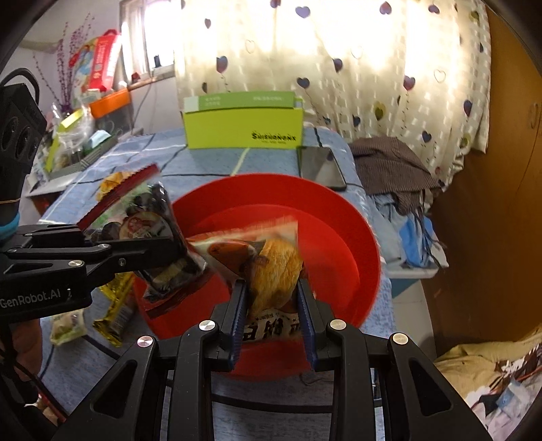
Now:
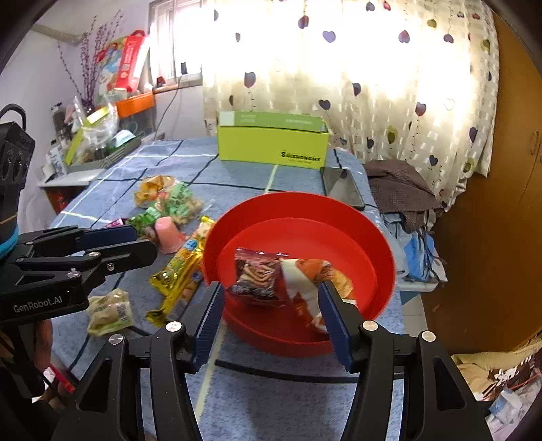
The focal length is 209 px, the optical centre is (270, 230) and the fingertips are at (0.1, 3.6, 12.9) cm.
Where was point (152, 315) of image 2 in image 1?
[97, 325]
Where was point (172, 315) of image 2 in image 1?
[115, 325]
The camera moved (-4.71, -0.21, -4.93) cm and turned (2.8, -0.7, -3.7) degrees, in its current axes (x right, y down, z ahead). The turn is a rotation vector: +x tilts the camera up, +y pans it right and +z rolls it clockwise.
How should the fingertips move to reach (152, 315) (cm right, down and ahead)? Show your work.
Match in image 1: (97, 325)
Lens distortion: too large to triangulate
Estimated depth ≈ 18.5 cm
Right of the camera ≈ -12.7 cm
Down from the camera ≈ 9.2 cm
From the fingertips = (right, down, depth) - fingertips = (-12.7, 9.2, 18.5) - (0.1, 3.6, 12.9) = (-12.8, 5.6, 5.6) cm
Between the fingers? no
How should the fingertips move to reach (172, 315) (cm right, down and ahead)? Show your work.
Match in image 1: (115, 325)
Lens distortion: too large to triangulate
Estimated depth ≈ 19.2 cm
Right of the camera ≈ -10.5 cm
Down from the camera ≈ 9.1 cm
From the fingertips = (right, down, depth) - fingertips = (-10.5, 9.1, 19.2) - (0.1, 3.6, 12.9) = (-10.6, 5.5, 6.3) cm
Between the fingers? no
